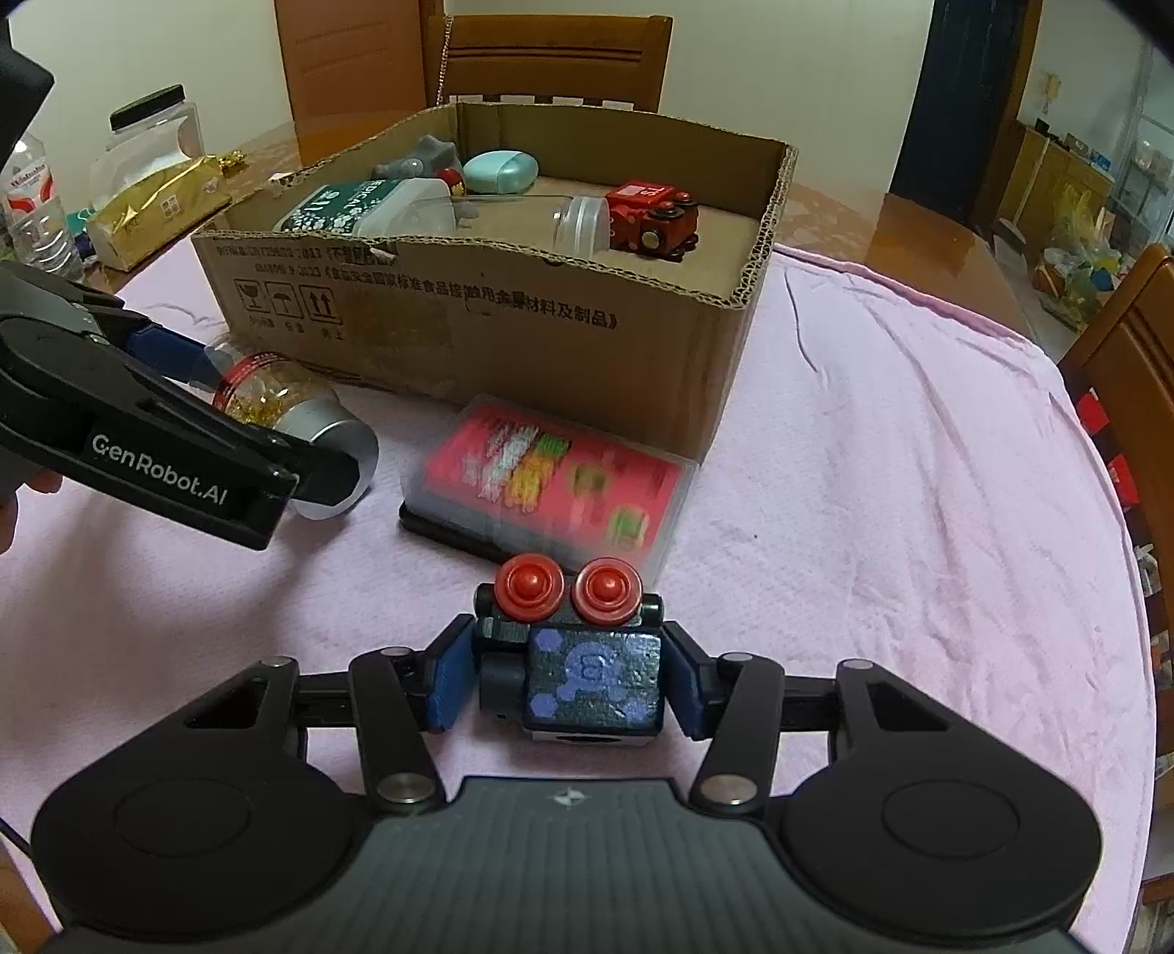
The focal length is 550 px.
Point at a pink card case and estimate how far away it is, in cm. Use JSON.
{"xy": [557, 483], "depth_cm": 17.4}
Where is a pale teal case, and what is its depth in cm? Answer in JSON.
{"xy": [499, 169], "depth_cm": 31.0}
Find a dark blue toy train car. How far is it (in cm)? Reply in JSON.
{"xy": [587, 678], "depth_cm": 12.1}
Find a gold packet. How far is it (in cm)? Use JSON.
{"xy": [153, 201], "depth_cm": 32.0}
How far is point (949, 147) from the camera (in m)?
2.27
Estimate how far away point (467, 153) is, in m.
0.36
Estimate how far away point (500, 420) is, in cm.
18.9
